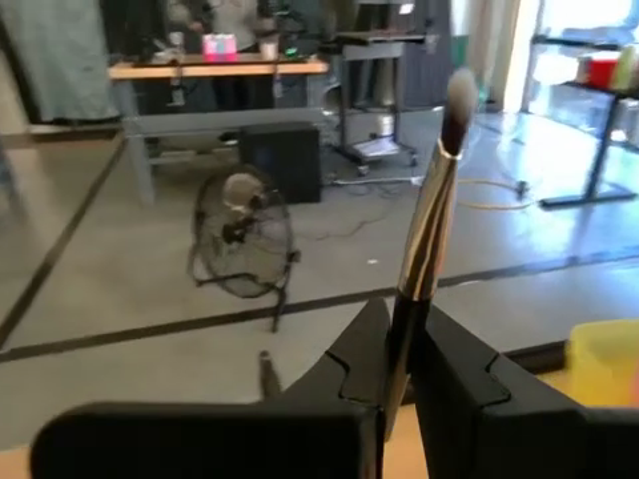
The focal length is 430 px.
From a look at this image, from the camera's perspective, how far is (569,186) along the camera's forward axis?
2.96 m

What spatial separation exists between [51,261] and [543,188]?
10.107ft

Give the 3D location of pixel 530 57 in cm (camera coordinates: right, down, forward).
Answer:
(235.7, -203.2, 462.2)

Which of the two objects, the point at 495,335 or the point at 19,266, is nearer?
the point at 495,335

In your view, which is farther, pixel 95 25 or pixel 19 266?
pixel 95 25

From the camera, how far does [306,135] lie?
2632mm

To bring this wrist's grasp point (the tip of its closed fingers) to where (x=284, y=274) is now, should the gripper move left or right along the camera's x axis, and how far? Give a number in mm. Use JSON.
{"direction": "left", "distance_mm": 150}

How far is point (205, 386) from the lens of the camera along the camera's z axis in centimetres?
150.0

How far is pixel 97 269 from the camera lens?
7.210ft

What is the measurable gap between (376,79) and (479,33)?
2.28 m

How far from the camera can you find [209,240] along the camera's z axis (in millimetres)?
1884

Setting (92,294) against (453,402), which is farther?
(92,294)

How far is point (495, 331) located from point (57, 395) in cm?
159.9

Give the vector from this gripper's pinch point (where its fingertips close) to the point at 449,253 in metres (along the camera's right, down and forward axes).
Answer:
(0.667, 0.054, 2.118)

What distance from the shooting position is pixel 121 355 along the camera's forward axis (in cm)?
164.7

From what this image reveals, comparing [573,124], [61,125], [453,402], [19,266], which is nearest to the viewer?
[453,402]

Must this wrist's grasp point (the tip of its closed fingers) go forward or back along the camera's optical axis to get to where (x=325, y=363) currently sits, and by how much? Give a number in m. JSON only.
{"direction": "back", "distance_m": 0.037}

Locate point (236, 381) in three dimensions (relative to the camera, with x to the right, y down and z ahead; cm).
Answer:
(-28.5, 49.1, 151.2)

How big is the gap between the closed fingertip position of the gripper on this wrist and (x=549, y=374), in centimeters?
36.5

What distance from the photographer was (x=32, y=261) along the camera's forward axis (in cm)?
228.6

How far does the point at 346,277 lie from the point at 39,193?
231.3cm

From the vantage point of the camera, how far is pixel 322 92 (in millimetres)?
2865

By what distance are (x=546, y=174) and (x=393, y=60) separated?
4.792 ft

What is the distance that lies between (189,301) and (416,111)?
3.74 m

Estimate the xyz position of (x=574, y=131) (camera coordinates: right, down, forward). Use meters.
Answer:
(2.612, -1.114, 4.198)

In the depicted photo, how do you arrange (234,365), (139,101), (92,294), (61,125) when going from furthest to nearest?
(61,125) → (139,101) → (92,294) → (234,365)

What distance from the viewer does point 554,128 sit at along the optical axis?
431.0 centimetres
